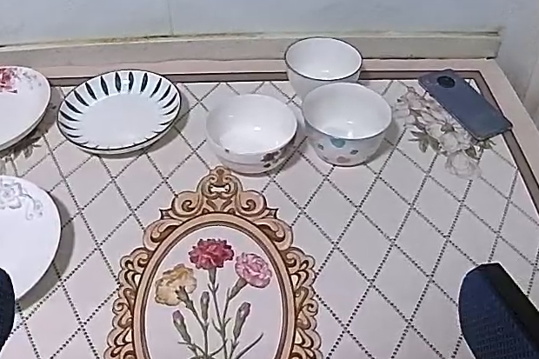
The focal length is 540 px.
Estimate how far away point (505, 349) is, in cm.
9.0
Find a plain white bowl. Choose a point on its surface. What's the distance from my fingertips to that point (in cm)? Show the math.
Where the fingertips would meet: at (241, 262), depth ≈ 12.9 cm
Plain white bowl: at (251, 132), depth ≈ 68.8 cm
Forward = object depth - fingertip depth = 68.8 - 12.9 = 55.9 cm
Right of the fingertips ≈ 1.8 cm
Down from the fingertips ≈ -1.3 cm
Total distance = sqrt(forward^2 + right^2 + down^2) = sqrt(55.9^2 + 1.8^2 + (-1.3)^2) = 55.9 cm
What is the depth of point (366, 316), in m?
0.50
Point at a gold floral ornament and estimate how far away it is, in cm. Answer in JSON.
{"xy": [213, 336], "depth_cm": 48.9}
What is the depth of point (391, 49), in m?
0.83
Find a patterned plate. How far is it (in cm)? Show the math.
Position in the image: (116, 113)
Edge pixels: (58, 124), (180, 99)
Span in pixels = sqrt((180 - 58)^2 + (124 - 99)^2) = 125 px
Real span ≈ 17.6 cm
Depth = focal length * real span / span in pixels = 540 * 17.6 / 125 = 76.0 cm
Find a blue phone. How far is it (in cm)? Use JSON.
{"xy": [483, 121], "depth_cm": 71.0}
